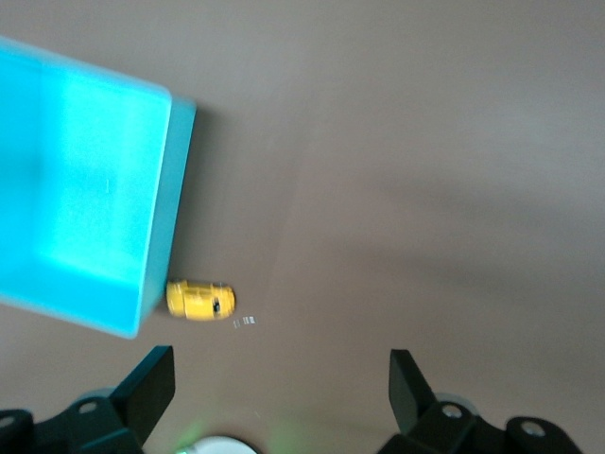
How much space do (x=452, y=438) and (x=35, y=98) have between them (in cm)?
63.6

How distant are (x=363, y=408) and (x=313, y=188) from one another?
1.264 feet

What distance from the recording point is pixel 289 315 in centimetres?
58.2

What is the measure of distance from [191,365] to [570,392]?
0.621 metres

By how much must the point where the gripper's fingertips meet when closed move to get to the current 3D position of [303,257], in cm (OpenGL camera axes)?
(0.8, 2.2, -38.7)

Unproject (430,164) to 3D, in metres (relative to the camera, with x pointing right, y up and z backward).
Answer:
(0.169, 0.091, -0.495)

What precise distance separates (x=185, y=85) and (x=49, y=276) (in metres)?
0.365

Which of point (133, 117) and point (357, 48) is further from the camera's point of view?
point (133, 117)

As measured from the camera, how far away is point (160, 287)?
1.812 ft

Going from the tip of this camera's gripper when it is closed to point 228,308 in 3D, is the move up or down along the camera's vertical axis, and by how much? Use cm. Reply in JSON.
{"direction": "down", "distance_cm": 5.7}

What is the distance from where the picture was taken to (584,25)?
0.434 metres

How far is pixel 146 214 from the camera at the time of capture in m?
0.554

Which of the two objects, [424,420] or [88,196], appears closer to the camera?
[424,420]

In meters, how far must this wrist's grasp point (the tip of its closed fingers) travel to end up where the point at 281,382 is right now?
0.498

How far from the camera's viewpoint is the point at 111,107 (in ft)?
1.676

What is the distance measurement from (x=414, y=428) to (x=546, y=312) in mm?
559

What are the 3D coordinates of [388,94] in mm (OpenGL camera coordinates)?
(108, 178, -474)

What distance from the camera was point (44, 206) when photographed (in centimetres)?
56.4

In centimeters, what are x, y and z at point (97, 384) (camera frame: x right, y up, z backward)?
(-37.6, -27.8, -65.8)

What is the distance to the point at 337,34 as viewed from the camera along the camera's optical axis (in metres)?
0.459

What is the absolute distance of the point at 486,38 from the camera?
1.463 feet

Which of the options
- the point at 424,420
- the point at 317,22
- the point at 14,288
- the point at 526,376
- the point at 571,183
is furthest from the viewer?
the point at 526,376

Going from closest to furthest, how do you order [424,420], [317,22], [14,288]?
[424,420]
[317,22]
[14,288]

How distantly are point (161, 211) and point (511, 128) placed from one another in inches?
18.41

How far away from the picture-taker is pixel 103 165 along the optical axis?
1.763 ft

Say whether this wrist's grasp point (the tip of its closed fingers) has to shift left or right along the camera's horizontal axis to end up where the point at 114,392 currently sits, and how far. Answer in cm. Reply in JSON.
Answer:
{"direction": "left", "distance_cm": 5.1}
